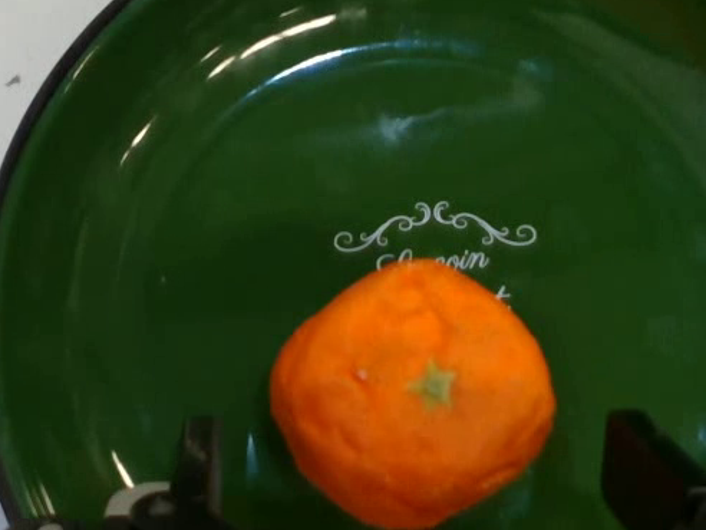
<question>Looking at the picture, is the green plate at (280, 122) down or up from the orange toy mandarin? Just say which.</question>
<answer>Up</answer>
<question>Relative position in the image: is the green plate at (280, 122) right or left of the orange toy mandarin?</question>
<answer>Left</answer>
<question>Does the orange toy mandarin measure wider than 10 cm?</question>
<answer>Nope</answer>
